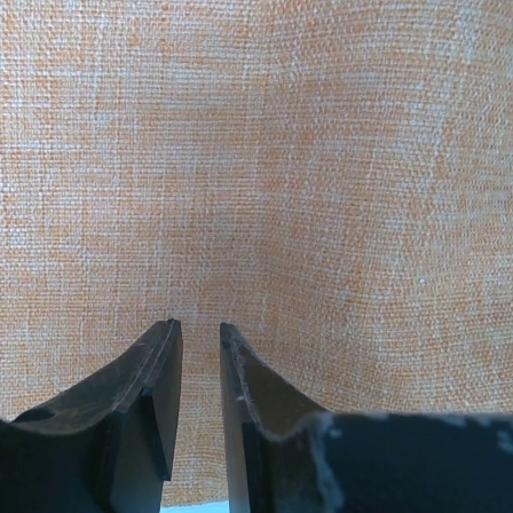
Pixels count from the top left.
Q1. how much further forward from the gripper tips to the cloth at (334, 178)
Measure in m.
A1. 0.040 m.

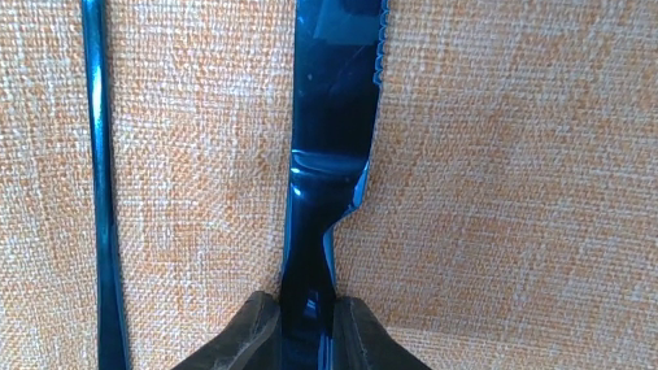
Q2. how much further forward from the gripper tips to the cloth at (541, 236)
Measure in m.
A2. 0.009 m.

